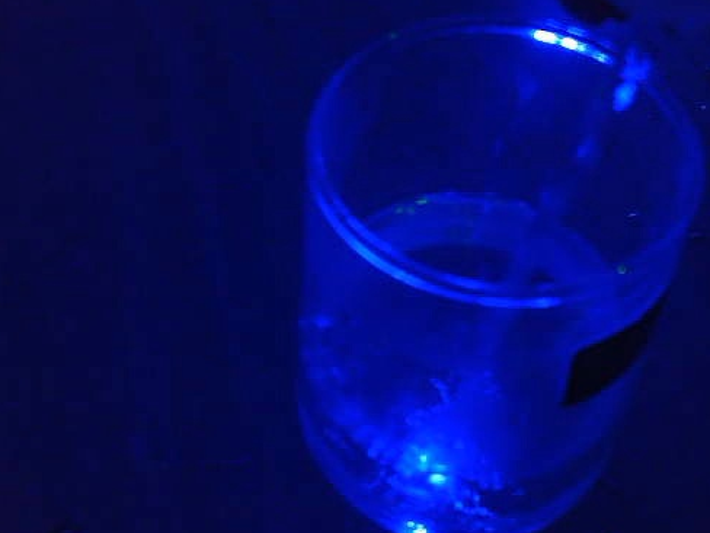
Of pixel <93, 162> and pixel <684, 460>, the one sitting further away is pixel <93, 162>.
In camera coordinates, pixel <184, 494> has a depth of 29.6 cm.
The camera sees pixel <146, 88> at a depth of 46.0 cm.
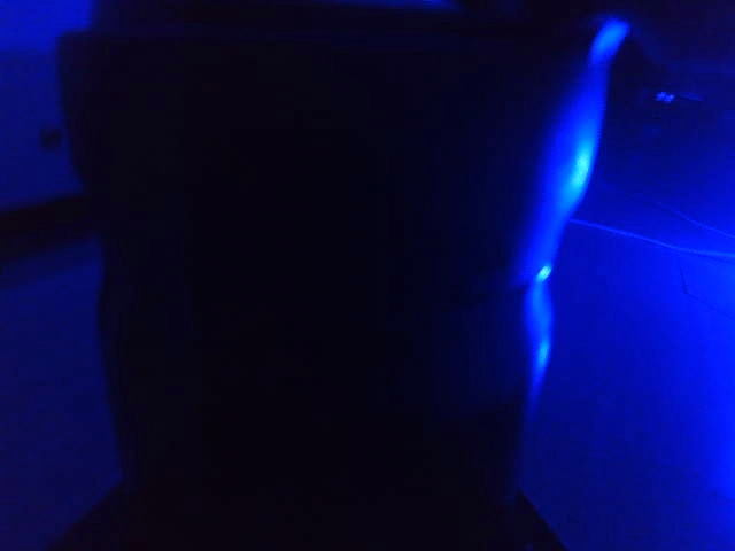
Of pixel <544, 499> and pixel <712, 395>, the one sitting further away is pixel <712, 395>.
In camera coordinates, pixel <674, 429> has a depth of 56.9 cm.
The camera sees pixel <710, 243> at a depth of 113.5 cm.
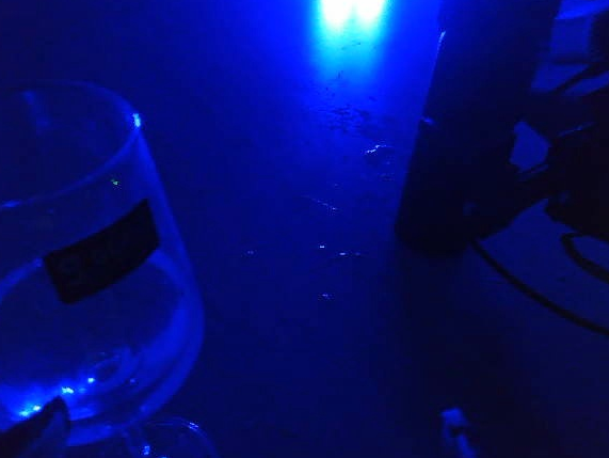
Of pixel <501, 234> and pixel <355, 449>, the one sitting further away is pixel <501, 234>.
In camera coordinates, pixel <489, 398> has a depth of 31.4 cm.
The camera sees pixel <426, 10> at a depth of 82.9 cm.
